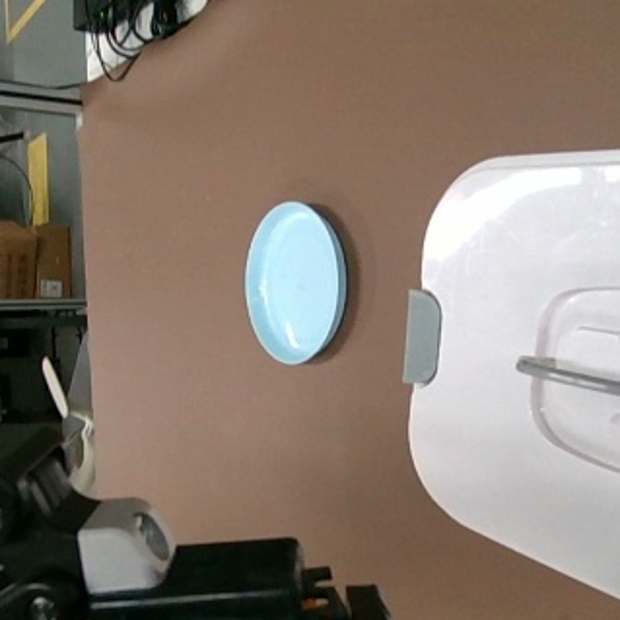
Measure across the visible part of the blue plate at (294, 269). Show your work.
Actual span ≈ 18.6 cm
Opposite edges: (295, 203), (295, 364)
Apparent span = 364 - 203 = 161 px
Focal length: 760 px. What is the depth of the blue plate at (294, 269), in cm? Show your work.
Depth = focal length × actual span / apparent span = 760 × 18.6 / 161 = 87.8 cm
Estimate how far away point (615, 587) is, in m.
0.412
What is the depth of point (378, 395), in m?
0.790
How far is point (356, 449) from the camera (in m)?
0.825
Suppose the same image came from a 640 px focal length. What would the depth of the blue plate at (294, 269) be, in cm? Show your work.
Depth = focal length × actual span / apparent span = 640 × 18.6 / 161 = 73.9 cm
